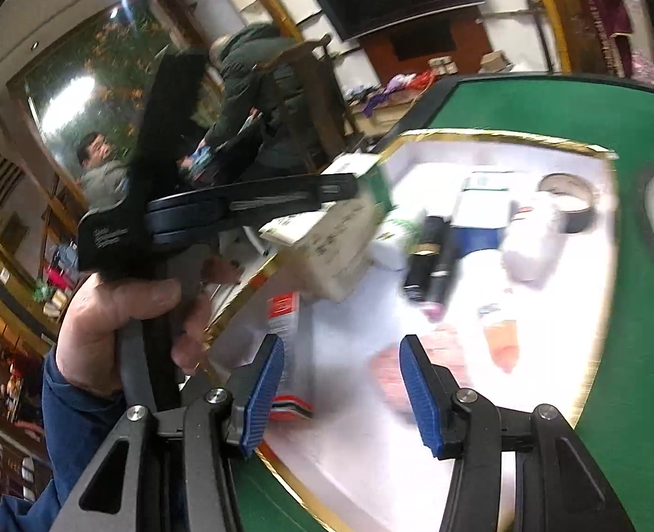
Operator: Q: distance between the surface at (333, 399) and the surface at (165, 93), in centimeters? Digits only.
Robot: 18
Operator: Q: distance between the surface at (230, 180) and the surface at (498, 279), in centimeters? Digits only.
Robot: 147
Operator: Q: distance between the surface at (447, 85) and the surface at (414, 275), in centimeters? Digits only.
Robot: 46
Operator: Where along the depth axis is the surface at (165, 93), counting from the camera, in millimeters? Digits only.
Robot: 94
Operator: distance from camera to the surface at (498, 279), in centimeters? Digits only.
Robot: 14
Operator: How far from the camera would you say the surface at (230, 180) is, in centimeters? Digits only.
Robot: 140
